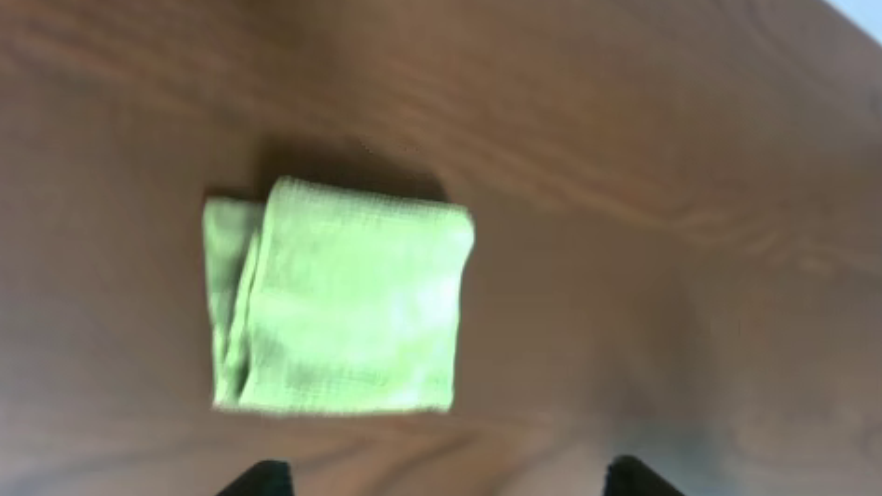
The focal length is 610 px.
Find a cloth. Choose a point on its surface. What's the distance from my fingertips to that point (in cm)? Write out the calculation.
Where the fingertips would meet: at (432, 486), depth ~ 9.5 cm
Cloth: at (334, 263), depth ~ 31.8 cm
Ahead = object depth - fingertip depth = 31.8 - 9.5 = 22.3 cm
Right of the fingertips ~ -5.3 cm
Down from the fingertips ~ -3.8 cm
Distance = sqrt(ahead**2 + right**2 + down**2) = sqrt(22.3**2 + (-5.3)**2 + (-3.8)**2) = 23.2 cm
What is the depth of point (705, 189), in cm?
60.3
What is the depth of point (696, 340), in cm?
58.4
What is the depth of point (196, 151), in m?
0.334
